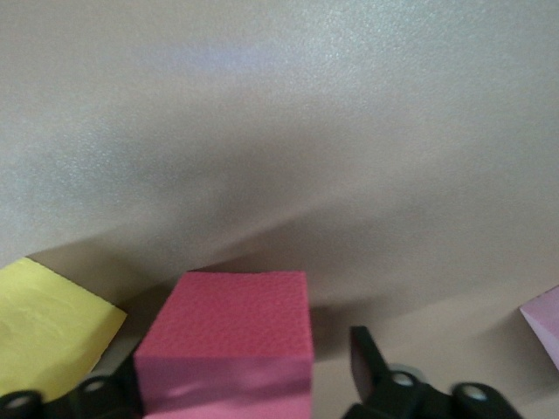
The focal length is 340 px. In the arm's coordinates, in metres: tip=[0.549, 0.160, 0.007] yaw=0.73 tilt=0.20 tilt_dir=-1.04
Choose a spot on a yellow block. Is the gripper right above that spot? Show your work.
Yellow block: at (57, 326)
Going straight down, the gripper lands at: (261, 318)
Error right in the picture ~ -0.089 m
Error up in the picture ~ 0.013 m (as if seen from straight overhead; perspective puts the point's pixel below the landing spot)
Picture right, in the arm's axes = (cos(yaw), sin(yaw)) = (cos(0.73), sin(0.73)) = (0.745, 0.667)
Picture up, in the arm's axes = (-sin(yaw), cos(yaw)) = (-0.667, 0.745)
Move = error right * picture right + error up * picture up = -0.089 * (0.745, 0.667) + 0.013 * (-0.667, 0.745) = (-0.075, -0.050) m
New position = tip + move = (0.549, 0.160) + (-0.075, -0.050) = (0.474, 0.110) m
Length of the move = sqrt((-0.075)**2 + (-0.050)**2) = 0.090 m
Lined up (within 0.02 m)? 0.090 >= 0.02, so no
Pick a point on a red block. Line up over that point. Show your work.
Red block: at (224, 353)
Going straight down, the gripper lands at: (261, 318)
Error right in the picture ~ -0.007 m
Error up in the picture ~ 0.027 m (as if seen from straight overhead; perspective puts the point's pixel below the landing spot)
Picture right, in the arm's axes = (cos(yaw), sin(yaw)) = (cos(0.73), sin(0.73)) = (0.745, 0.667)
Picture up, in the arm's axes = (-sin(yaw), cos(yaw)) = (-0.667, 0.745)
Move = error right * picture right + error up * picture up = -0.007 * (0.745, 0.667) + 0.027 * (-0.667, 0.745) = (-0.023, 0.015) m
New position = tip + move = (0.549, 0.160) + (-0.023, 0.015) = (0.526, 0.175) m
Length of the move = sqrt((-0.023)**2 + 0.015**2) = 0.027 m
Lined up to begin with (within 0.02 m)? 0.027 >= 0.02, so no
